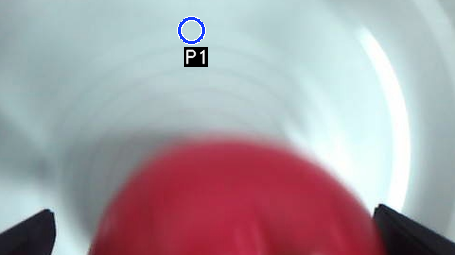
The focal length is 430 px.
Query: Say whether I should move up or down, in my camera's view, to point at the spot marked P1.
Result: up
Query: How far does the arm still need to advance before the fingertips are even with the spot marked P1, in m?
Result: 0.03 meters
